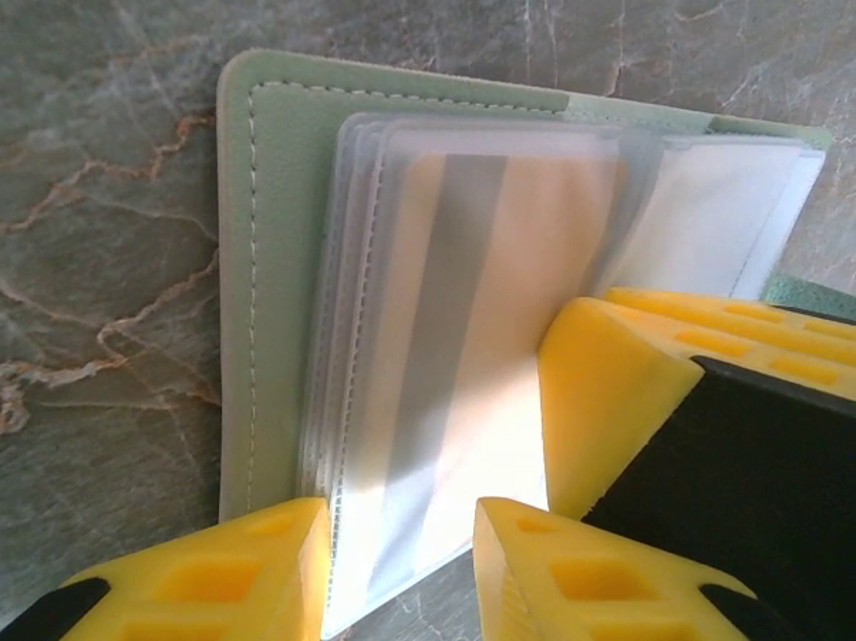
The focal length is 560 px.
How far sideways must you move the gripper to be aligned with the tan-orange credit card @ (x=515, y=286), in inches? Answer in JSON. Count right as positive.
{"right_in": 0.8}

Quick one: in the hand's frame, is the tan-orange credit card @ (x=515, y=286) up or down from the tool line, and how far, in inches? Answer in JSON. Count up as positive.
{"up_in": 1.4}

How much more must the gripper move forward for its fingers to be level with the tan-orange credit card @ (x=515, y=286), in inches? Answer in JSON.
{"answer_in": 0.8}

